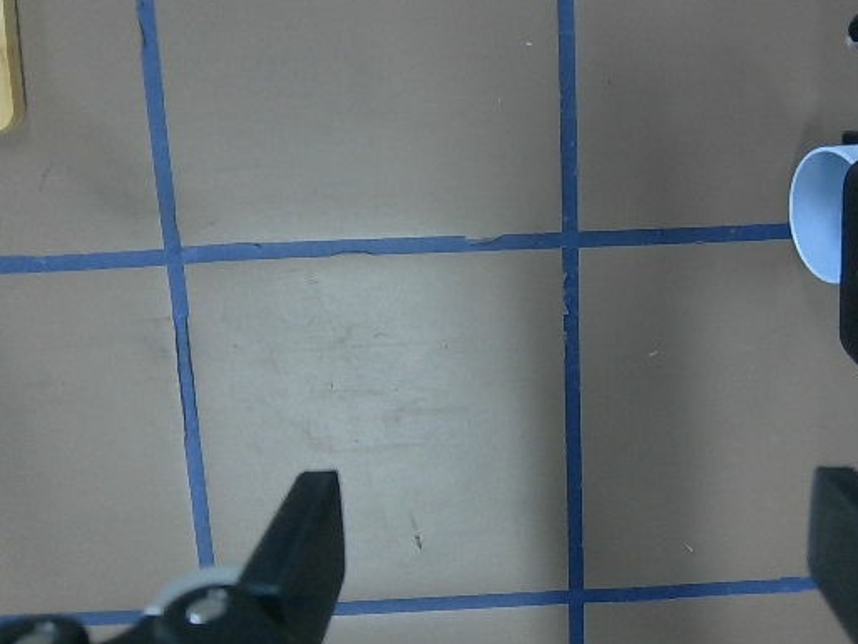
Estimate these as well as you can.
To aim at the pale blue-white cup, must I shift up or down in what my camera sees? Up
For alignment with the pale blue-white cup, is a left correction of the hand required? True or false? False
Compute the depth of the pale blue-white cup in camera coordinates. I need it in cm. 45.6 cm
